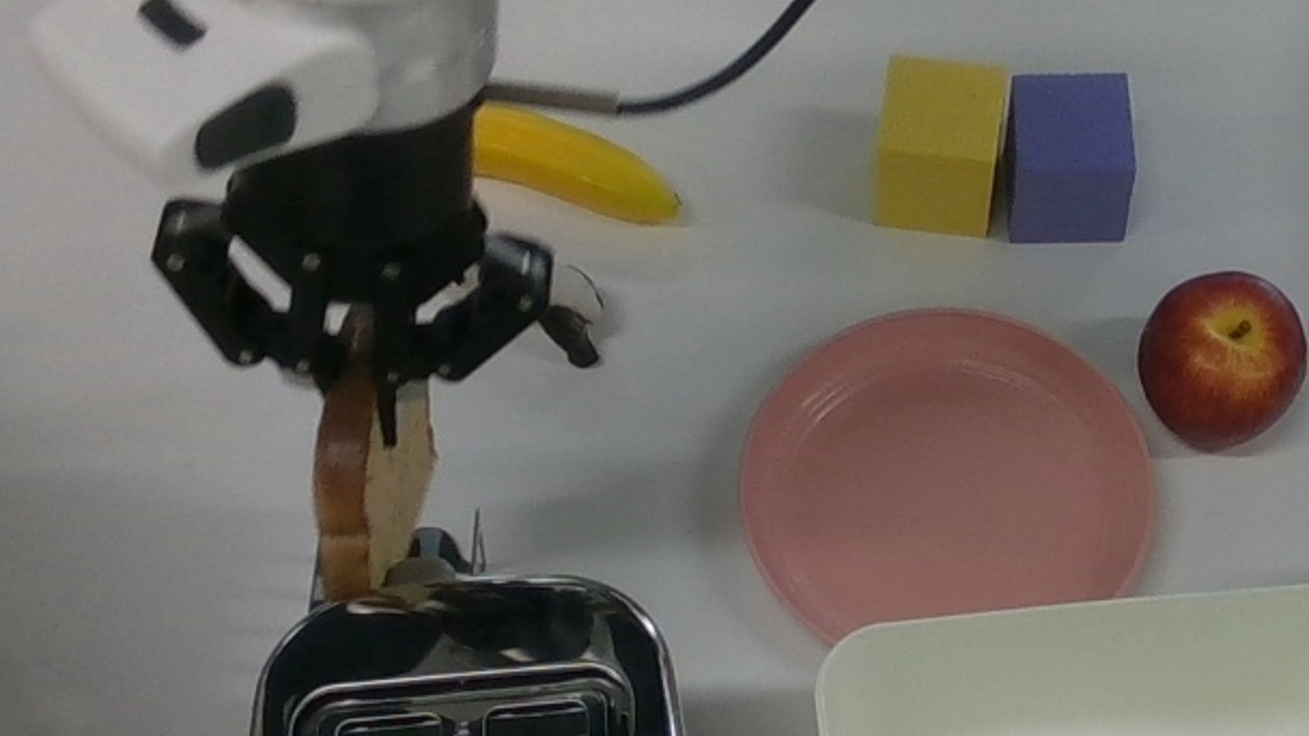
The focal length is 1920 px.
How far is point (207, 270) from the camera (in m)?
0.646
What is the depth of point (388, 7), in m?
0.531
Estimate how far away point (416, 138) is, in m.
0.584
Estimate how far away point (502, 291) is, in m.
0.667
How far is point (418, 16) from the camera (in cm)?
53.9
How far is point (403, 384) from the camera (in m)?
0.695
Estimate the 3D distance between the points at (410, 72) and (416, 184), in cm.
5.2
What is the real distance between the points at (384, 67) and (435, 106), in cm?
2.5
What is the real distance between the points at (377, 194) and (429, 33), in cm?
6.5
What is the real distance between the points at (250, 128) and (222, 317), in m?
0.144
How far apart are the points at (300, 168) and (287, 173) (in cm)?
0.6
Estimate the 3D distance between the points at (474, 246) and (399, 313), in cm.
3.7
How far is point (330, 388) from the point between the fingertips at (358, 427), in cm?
2.9
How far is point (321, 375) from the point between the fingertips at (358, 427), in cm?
4.4
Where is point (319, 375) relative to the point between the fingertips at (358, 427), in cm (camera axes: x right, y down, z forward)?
-0.2, -1.5, -4.1
